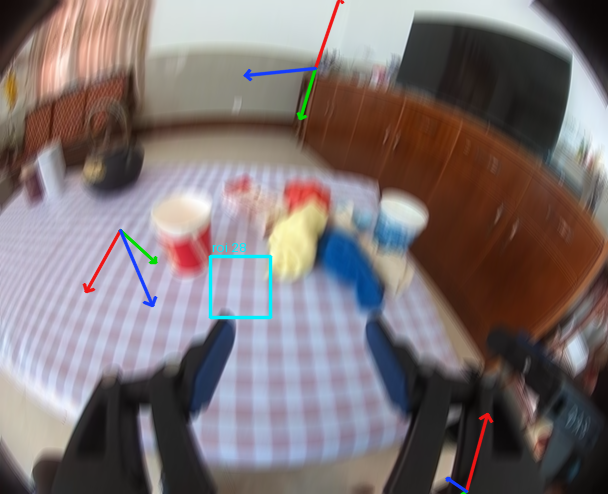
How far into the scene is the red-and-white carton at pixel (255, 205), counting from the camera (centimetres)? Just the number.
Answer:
32.2
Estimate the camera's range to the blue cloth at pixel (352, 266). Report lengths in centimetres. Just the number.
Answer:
26.5
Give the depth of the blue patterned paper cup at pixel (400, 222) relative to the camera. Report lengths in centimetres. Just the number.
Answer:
28.0
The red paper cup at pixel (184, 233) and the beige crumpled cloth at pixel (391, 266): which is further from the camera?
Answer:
beige crumpled cloth
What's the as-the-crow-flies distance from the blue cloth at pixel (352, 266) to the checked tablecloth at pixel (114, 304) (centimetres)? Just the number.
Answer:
28.5
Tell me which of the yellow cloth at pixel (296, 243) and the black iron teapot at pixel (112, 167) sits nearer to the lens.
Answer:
yellow cloth
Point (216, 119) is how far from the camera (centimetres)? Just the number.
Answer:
208.1
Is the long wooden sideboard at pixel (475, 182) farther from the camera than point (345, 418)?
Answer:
yep
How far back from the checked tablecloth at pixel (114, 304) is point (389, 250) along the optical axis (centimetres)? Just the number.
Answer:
9.9
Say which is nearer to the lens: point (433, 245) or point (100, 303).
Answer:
point (100, 303)
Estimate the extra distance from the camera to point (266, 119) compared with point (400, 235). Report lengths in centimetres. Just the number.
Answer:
198.4
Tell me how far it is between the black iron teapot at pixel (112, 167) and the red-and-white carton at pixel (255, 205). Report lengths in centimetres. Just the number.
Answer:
29.9
